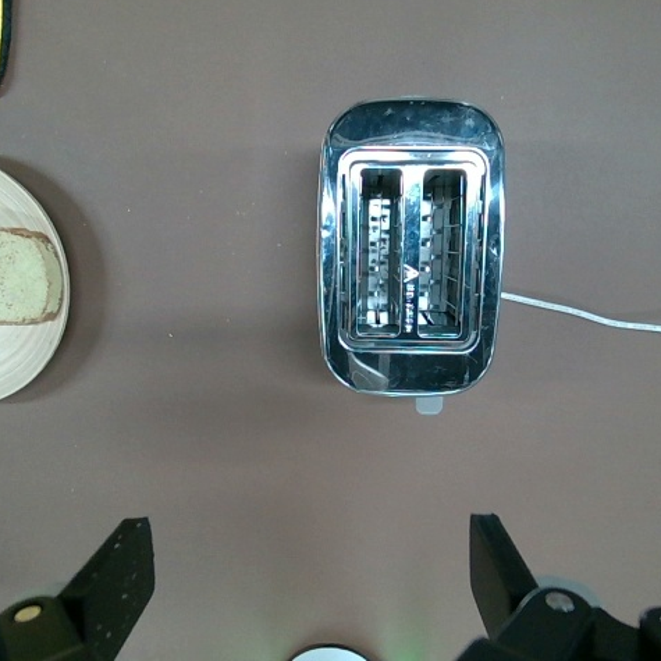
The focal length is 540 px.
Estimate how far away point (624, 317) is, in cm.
63.0
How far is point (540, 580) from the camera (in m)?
0.690
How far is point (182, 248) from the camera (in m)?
0.641
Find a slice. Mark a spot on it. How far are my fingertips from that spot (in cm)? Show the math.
Where the fingertips would meet: pixel (311, 525), depth: about 16.4 cm
Slice: pixel (4, 272), depth: about 63.5 cm
Ahead = object depth - fingertip depth = 63.5 - 16.4 = 47.1 cm
Right of the fingertips: about -39.6 cm
Down from the fingertips: about -12.8 cm
Distance = sqrt(ahead^2 + right^2 + down^2) = sqrt(47.1^2 + (-39.6)^2 + (-12.8)^2) = 62.9 cm
